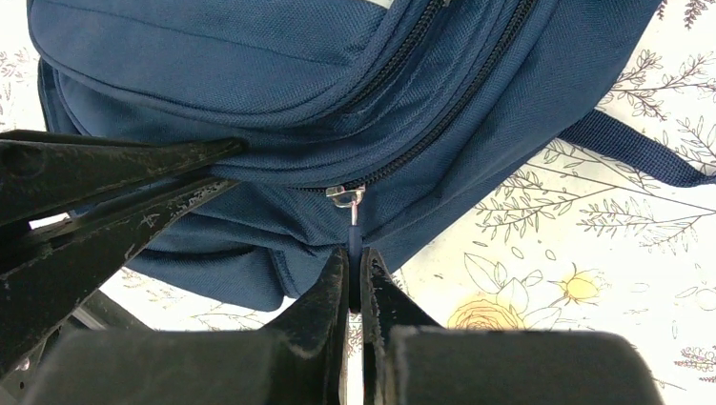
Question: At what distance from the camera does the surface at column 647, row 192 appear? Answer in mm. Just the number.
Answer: 191

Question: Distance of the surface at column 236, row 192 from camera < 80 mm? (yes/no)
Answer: No.

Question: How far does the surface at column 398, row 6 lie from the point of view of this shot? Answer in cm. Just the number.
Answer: 12.0

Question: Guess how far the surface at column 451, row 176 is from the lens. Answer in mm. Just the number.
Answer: 159

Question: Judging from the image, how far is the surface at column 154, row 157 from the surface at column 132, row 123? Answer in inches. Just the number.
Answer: 1.7

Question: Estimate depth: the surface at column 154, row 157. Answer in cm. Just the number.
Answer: 12.9

